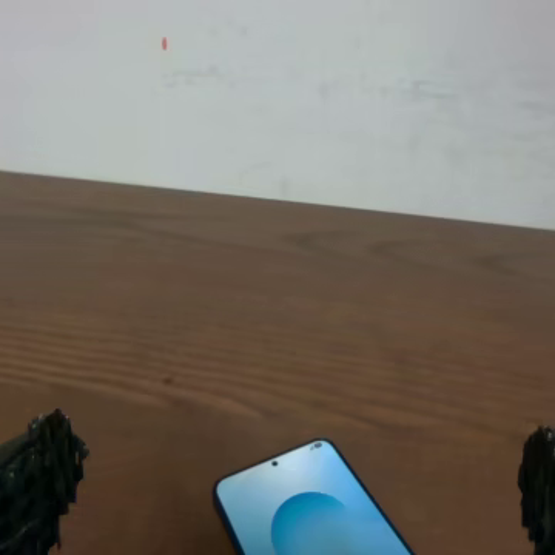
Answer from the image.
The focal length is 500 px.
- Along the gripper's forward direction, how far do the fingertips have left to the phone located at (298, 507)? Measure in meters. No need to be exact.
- 0.11 m
